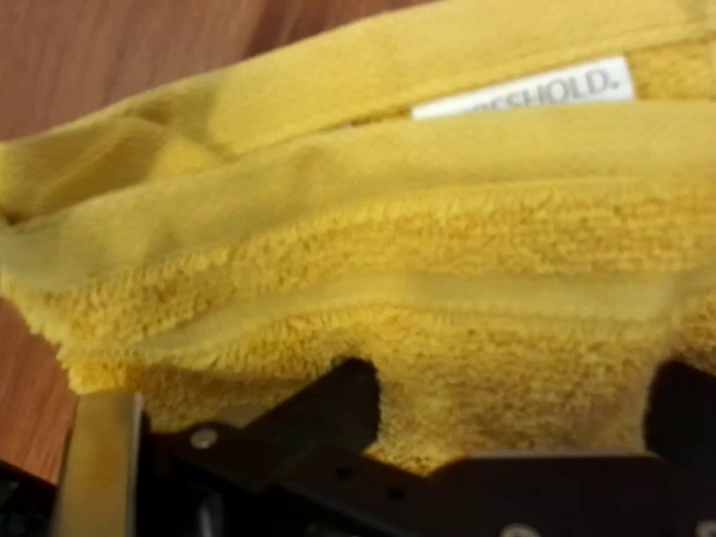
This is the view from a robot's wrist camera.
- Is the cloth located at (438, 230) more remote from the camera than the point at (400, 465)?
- yes
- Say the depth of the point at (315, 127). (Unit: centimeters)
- ~13.3 centimeters
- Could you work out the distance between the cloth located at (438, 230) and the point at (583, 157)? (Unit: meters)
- ~0.038 meters
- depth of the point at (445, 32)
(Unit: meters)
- ~0.126 meters
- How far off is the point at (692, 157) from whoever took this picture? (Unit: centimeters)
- ~12.2 centimeters
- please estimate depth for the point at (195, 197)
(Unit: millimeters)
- ~137 millimeters
